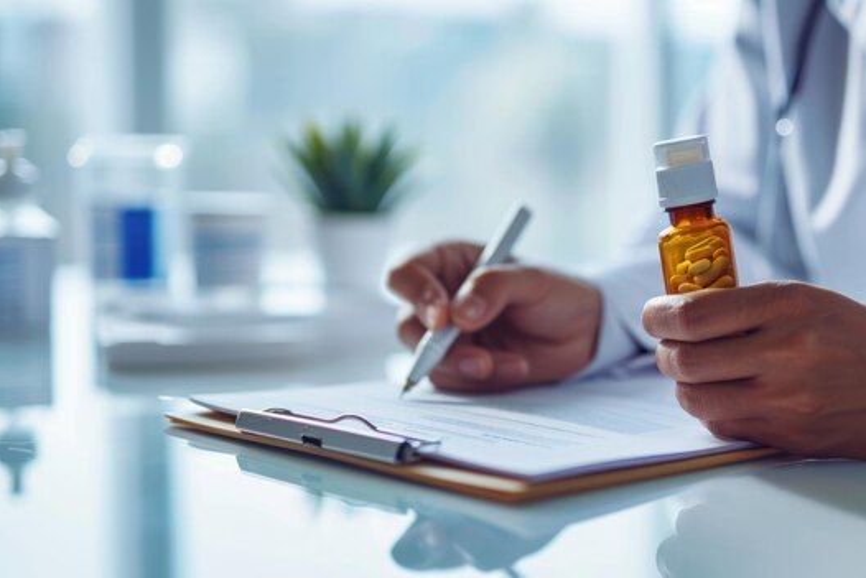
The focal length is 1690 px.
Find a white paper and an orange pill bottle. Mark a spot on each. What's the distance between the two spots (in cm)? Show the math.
White paper: at (514, 420), depth: about 86.2 cm
Orange pill bottle: at (692, 219), depth: about 76.8 cm
Difference in the image plane: about 12.7 cm
Depth difference = 86.2 - 76.8 = 9.4 cm
Straight-line distance = sqrt(difference in the image plane^2 + depth difference^2) = sqrt(12.7^2 + 9.4^2) = 15.8 cm
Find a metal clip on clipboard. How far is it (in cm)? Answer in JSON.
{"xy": [335, 437], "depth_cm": 79.1}
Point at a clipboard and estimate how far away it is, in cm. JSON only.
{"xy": [419, 453], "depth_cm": 77.3}
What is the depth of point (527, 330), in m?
1.039
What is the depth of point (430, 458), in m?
0.772
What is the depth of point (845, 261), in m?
1.204
